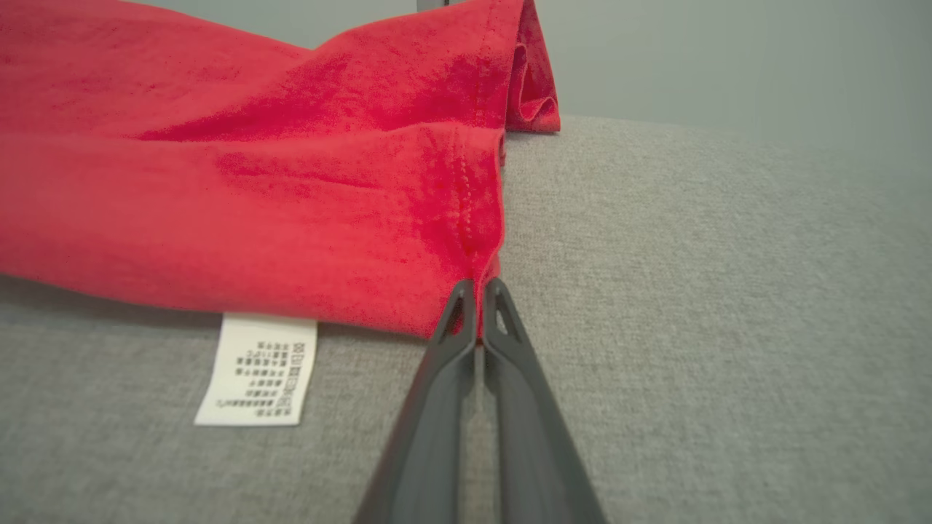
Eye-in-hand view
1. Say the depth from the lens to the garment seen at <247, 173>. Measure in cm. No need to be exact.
13 cm
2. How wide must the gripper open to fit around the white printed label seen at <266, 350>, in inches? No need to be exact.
1 in
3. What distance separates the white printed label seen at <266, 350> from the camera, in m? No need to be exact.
0.10 m
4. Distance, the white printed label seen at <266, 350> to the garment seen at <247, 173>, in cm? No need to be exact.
7 cm
